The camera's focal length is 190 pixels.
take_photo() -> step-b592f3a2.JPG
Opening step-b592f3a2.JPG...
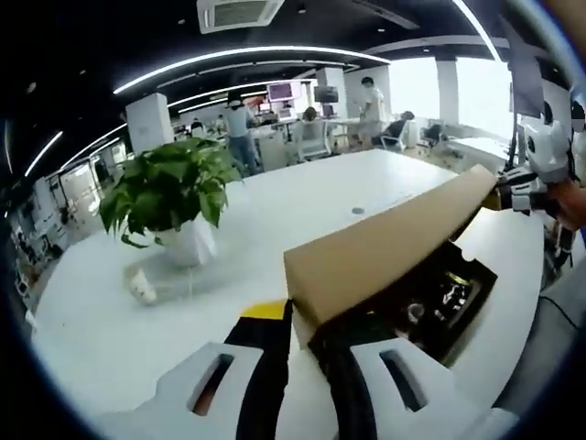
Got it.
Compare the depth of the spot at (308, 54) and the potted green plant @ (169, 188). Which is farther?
The spot at (308, 54)
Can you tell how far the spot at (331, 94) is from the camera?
About 3.43 meters
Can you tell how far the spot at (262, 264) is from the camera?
About 0.42 meters
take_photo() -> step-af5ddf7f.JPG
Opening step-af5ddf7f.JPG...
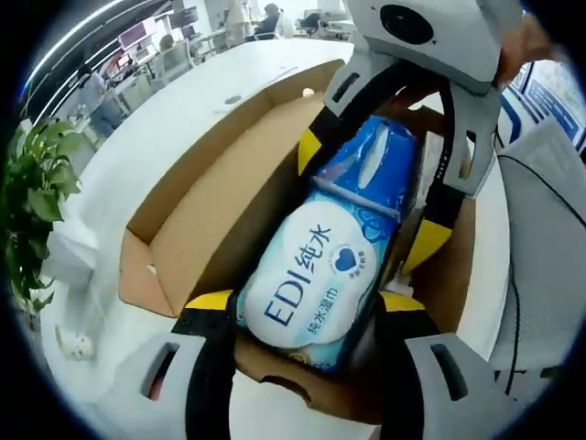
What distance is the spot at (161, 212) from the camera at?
About 0.19 meters
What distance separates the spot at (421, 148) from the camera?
About 0.19 meters
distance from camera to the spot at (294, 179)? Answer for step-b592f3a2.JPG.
About 0.86 meters
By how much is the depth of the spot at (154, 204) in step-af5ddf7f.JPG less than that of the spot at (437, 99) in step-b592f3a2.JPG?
3.25 meters
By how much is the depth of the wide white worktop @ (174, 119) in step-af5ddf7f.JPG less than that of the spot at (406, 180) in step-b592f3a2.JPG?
0.37 meters
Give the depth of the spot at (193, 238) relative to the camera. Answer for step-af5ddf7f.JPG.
About 0.14 meters
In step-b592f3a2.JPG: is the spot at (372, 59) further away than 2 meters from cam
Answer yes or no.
Yes
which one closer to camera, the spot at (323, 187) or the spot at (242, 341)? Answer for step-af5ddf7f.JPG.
The spot at (242, 341)
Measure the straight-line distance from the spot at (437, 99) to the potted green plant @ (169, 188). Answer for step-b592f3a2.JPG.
About 5.64 meters
